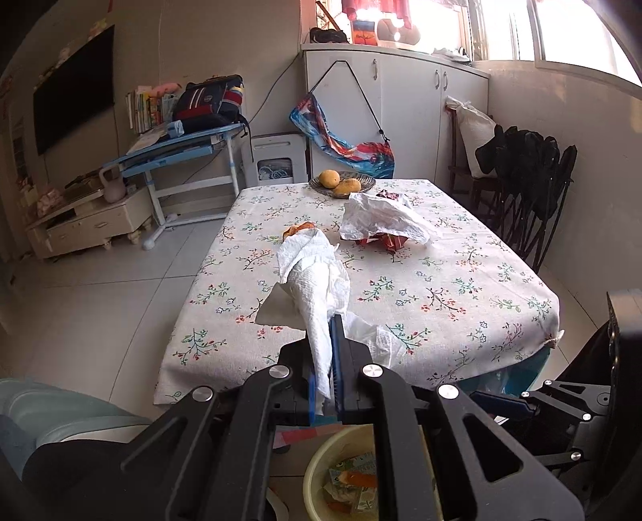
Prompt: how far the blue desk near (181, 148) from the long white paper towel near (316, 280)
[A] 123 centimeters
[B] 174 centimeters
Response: A

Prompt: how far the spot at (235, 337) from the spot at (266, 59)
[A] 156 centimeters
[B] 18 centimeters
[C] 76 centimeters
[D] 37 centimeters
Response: A

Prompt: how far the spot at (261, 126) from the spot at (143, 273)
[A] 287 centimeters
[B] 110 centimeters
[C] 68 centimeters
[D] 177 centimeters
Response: B

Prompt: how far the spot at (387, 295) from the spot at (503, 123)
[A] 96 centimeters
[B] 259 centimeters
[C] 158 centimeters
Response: C

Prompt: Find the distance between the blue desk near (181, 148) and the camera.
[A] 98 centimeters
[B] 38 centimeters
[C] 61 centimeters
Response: A

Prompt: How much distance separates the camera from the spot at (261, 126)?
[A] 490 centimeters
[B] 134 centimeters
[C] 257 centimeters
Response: B

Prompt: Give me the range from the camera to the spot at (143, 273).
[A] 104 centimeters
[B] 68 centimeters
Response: A

